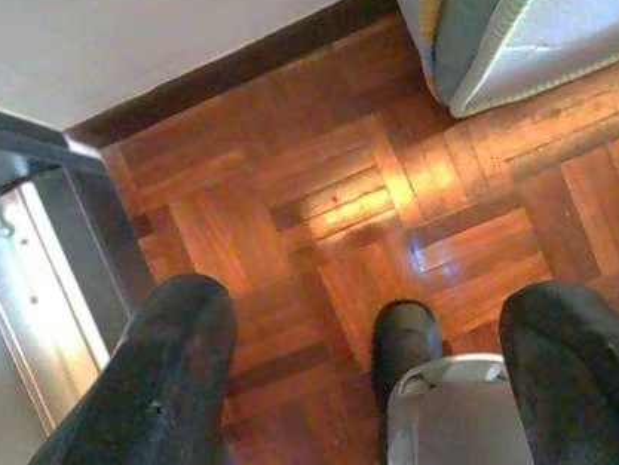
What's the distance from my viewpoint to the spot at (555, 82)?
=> Roughly 586 millimeters.
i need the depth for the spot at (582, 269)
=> Roughly 630 millimeters.
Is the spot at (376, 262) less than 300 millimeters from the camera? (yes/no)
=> No.
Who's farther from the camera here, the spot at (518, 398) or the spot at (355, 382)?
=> The spot at (355, 382).
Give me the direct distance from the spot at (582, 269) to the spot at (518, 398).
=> Roughly 592 millimeters.
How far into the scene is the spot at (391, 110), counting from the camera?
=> Roughly 638 millimeters.
